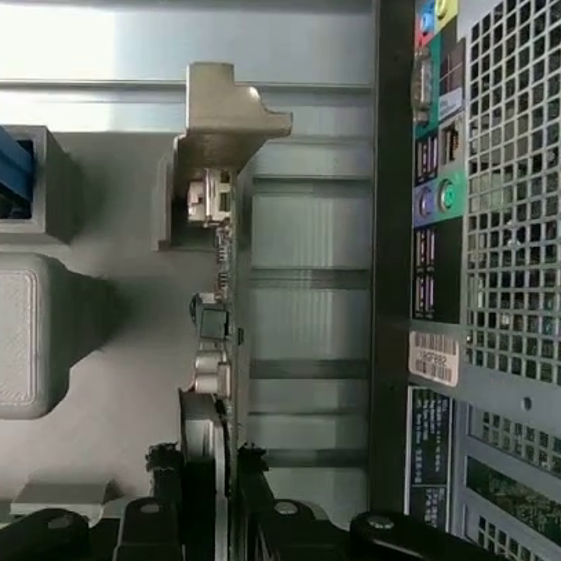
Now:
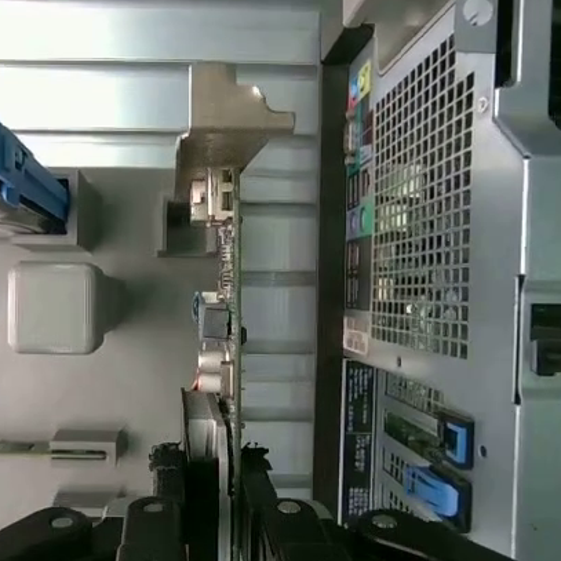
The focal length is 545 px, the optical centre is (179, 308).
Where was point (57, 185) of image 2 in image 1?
[13, 145]
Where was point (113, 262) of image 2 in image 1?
[99, 257]
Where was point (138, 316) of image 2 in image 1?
[132, 330]
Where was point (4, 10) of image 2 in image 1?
out of view
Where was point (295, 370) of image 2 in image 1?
[341, 399]
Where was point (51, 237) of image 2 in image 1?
[10, 223]
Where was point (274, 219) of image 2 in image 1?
[308, 201]
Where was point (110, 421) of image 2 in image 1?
[95, 471]
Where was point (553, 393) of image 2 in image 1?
out of view
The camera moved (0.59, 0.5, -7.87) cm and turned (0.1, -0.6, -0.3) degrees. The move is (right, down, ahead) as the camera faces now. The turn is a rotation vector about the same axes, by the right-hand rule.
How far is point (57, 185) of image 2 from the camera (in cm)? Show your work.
Match in image 1: (13, 145)
Lens distortion: small
Without the rotation = (13, 145) rotated by (-0.1, 0.6, 0.3) degrees = (20, 146)
Shift in y = 146 - 185 = -39 px
Pixels from centre = 146 - 308 = -162 px
Depth = (focal length × move down - pixels from centre × move ahead) / shift = (545 × 0.5 - (-162) × (-7.87)) / (-39) = (272.5 - 1274.94) / (-39) = -1002.44 / (-39) = 25.7 cm
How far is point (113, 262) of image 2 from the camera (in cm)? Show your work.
Match in image 1: (99, 257)
Lens distortion: small
Without the rotation = (99, 257) rotated by (-0.1, 0.6, 0.3) degrees = (105, 258)
Shift in x = 105 - 113 = -8 px, too small to triangulate
Depth ≈ 31.1 cm
